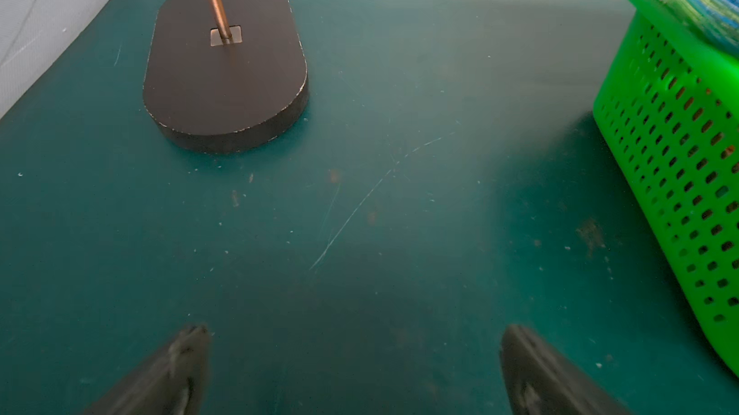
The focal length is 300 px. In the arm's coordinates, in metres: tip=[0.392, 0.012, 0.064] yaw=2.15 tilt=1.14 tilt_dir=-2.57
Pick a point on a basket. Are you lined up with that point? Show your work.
Basket: at (697, 125)
Spot straight below the gripper: (353, 371)
Gap right in the image: about 0.165 m
Gap up in the image: about 0.087 m
Image right, in the arm's axes = (cos(yaw), sin(yaw)) = (cos(2.15), sin(2.15)) = (-0.547, 0.837)
Image up, in the arm's axes = (-sin(yaw), cos(yaw)) = (-0.837, -0.547)
Move = gap right * image right + gap up * image up = 0.165 * (-0.547, 0.837) + 0.087 * (-0.837, -0.547) = (-0.163, 0.091) m
New position = tip + move = (0.392, 0.012) + (-0.163, 0.091) = (0.229, 0.103) m
Distance to move = sqrt((-0.163)^2 + 0.091^2) = 0.187 m
Lined up (within 0.02 m)? 0.187 >= 0.02, so no
